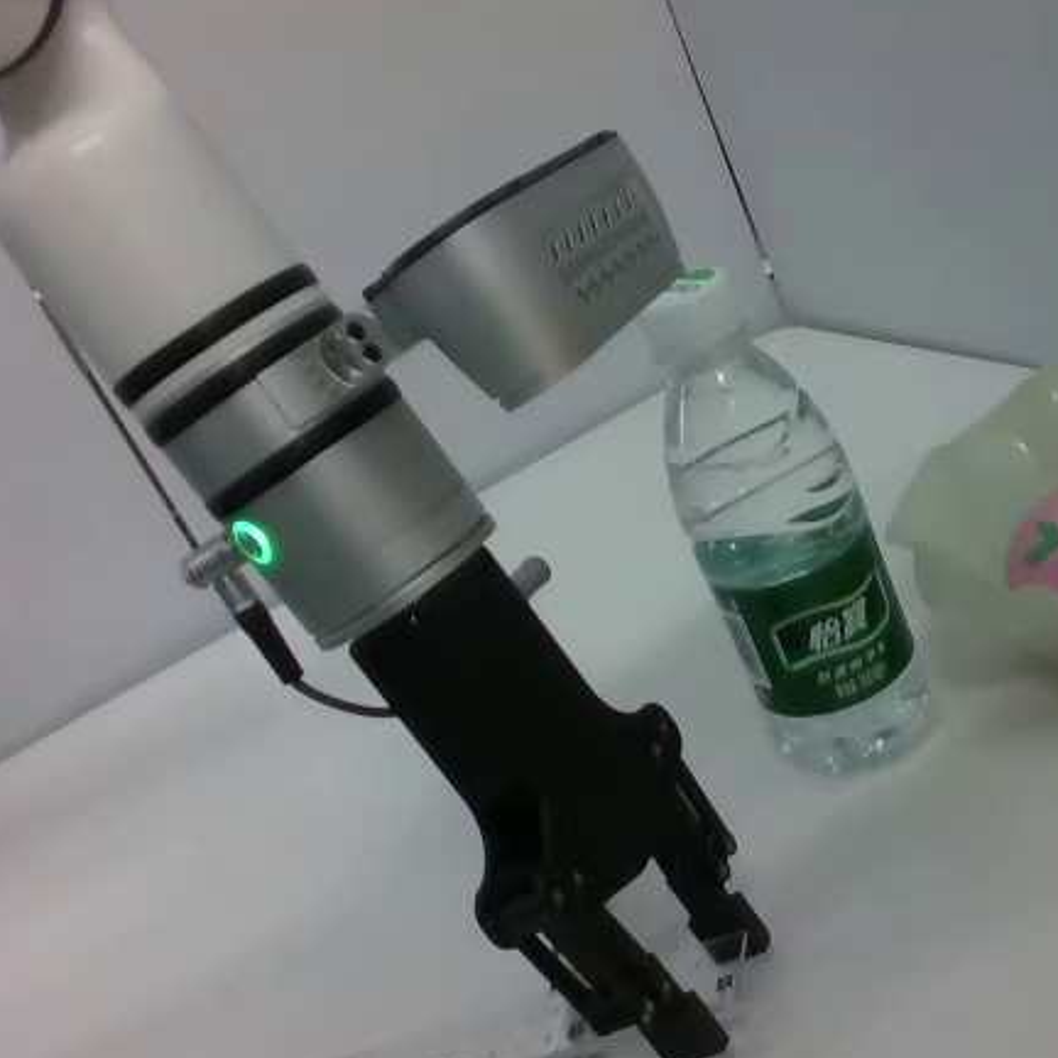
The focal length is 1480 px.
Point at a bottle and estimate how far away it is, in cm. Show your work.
Position in the image: (775, 517)
Endpoints: (697, 554), (855, 489)
Span in pixels = √((855 − 697)² + (554 − 489)²) = 171 px
Real span ≈ 5.7 cm
Depth = focal length × real span / span in pixels = 1480 × 5.7 / 171 = 49.3 cm
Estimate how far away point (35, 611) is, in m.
0.83
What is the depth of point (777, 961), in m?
0.45
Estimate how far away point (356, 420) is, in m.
0.36
